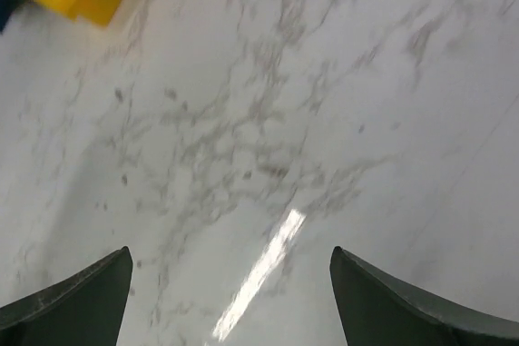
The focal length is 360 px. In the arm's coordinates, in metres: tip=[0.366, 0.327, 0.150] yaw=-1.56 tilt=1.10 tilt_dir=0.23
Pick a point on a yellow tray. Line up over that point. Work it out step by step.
Yellow tray: pixel (96, 6)
Spot straight below the gripper: (299, 267)
Offset right in the picture ≈ -0.186 m
Offset up in the picture ≈ 0.262 m
Picture right, in the arm's axes = (cos(yaw), sin(yaw)) = (cos(-1.56), sin(-1.56)) = (0.011, -1.000)
Picture up, in the arm's axes = (-sin(yaw), cos(yaw)) = (1.000, 0.011)
Move = offset right · picture right + offset up · picture up = -0.186 · (0.011, -1.000) + 0.262 · (1.000, 0.011) = (0.260, 0.189) m
Goal = tip + move = (0.366, 0.327) + (0.260, 0.189) = (0.626, 0.516) m
Length of the move = √(0.260² + 0.189²) = 0.321 m
Lined up to begin with (within 0.02 m)? 0.321 ≥ 0.02, so no
